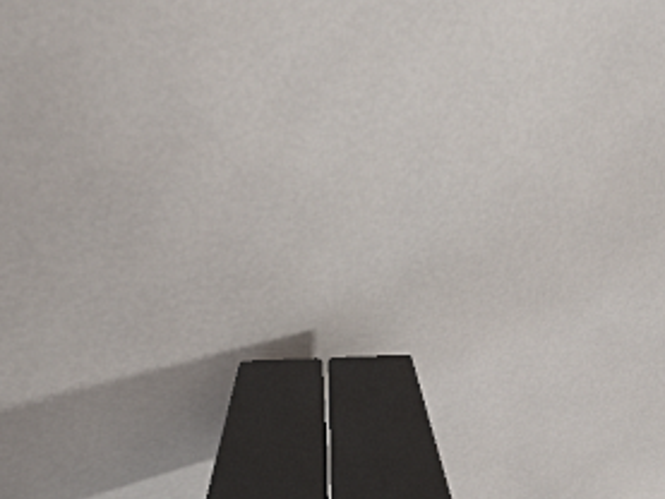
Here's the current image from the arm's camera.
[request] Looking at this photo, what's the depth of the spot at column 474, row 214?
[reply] Approximately 9.2 cm
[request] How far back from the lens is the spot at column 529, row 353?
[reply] Approximately 11.2 cm
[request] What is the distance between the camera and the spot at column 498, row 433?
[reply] Approximately 12.0 cm
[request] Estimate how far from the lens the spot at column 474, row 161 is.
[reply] Approximately 8.8 cm
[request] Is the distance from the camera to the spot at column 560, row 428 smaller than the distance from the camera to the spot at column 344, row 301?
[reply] No
